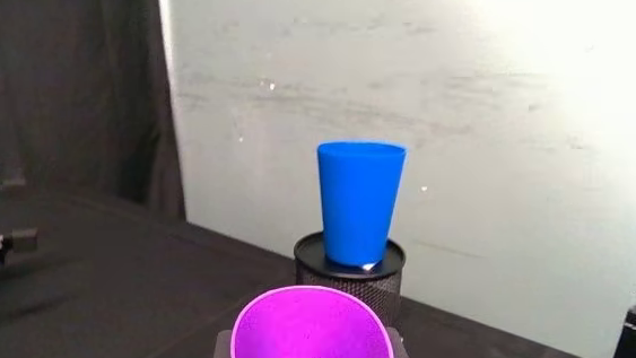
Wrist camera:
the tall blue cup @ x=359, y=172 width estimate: 0.050 meters
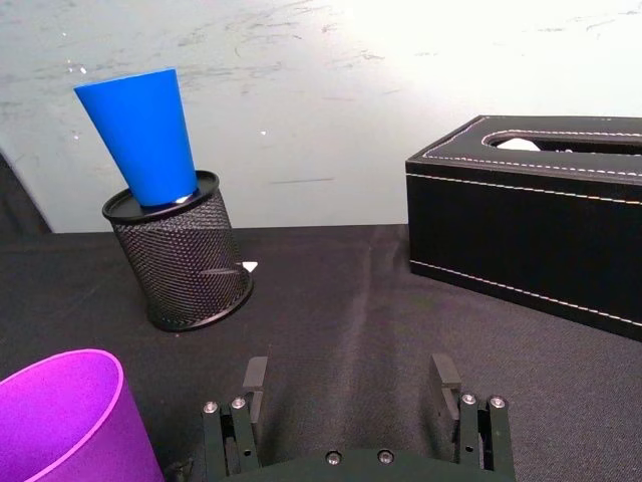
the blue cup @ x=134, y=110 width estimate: 0.051 meters
